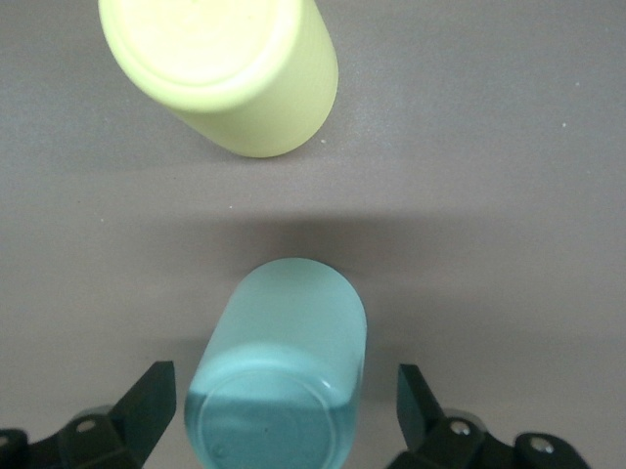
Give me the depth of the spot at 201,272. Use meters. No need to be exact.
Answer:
The depth is 0.20 metres.
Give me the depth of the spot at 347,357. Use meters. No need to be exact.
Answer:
The depth is 0.13 metres.
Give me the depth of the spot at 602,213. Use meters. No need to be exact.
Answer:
The depth is 0.18 metres.
